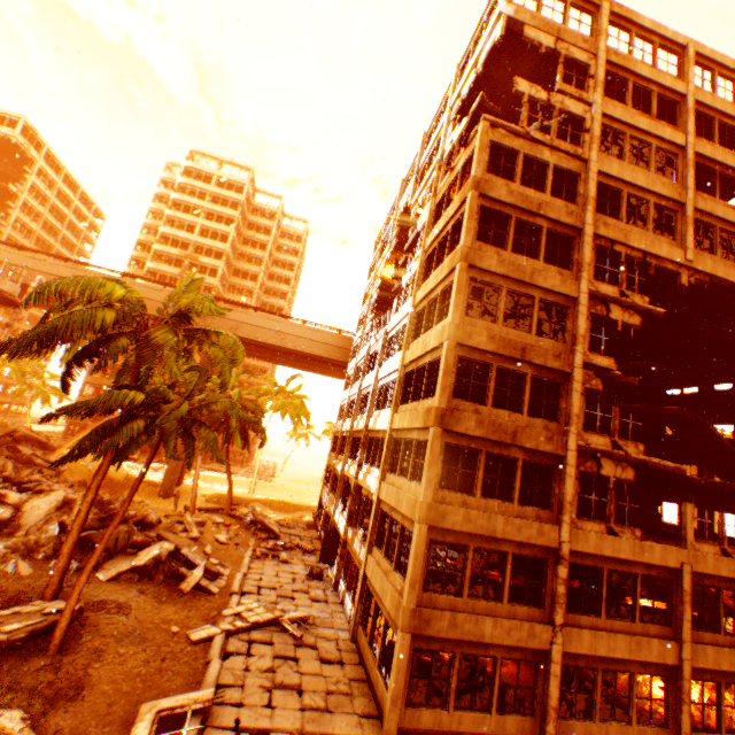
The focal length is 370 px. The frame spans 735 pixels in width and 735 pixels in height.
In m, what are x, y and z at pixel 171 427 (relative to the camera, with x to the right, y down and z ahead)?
(-5.86, 1.80, 10.99)

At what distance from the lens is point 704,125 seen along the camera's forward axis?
62.2ft

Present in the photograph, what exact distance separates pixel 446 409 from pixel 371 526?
696 centimetres

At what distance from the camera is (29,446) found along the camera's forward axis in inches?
1193

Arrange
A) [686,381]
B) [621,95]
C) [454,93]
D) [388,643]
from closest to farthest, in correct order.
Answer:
[388,643], [621,95], [454,93], [686,381]

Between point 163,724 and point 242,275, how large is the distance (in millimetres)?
64855

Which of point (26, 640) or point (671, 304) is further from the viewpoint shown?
point (671, 304)

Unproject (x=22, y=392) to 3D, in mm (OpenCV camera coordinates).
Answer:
(-38325, 2742, 40812)

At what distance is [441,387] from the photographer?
1224 centimetres

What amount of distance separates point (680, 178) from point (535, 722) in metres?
22.1

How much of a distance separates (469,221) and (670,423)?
15626 millimetres

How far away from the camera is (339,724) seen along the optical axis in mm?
10289

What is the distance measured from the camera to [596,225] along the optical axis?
1492cm

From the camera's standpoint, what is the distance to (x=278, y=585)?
740 inches

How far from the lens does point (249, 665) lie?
1207 centimetres

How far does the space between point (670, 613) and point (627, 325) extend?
10.4m

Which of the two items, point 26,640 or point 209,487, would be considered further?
point 209,487

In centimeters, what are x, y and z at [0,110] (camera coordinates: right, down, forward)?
(-5117, -3579, 5125)

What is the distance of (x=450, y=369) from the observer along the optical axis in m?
12.4

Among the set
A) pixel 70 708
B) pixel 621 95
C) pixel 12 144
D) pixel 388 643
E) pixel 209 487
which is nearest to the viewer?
pixel 70 708

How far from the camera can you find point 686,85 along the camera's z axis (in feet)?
57.8

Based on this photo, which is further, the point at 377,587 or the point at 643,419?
the point at 643,419

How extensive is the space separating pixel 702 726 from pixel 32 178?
280 ft
